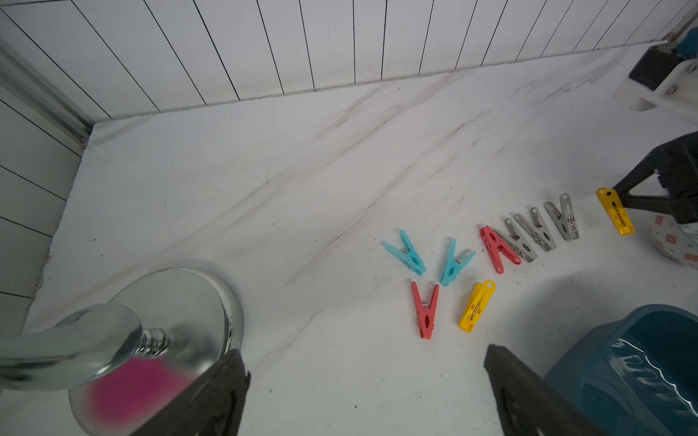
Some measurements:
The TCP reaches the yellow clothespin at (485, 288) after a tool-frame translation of 13.2 centimeters right, 9.0 centimeters down and 13.7 centimeters forward.
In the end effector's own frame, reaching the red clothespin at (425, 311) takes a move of 6.9 centimeters right, 11.2 centimeters down and 12.8 centimeters forward.
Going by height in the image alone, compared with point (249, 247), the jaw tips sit lower.
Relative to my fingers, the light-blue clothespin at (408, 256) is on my right.
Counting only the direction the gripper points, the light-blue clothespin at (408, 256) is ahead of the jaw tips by 17.4 centimeters.
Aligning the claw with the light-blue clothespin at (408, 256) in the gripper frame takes 5.6 centimeters right and 7.9 centimeters down.
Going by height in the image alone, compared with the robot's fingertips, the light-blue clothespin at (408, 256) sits higher.
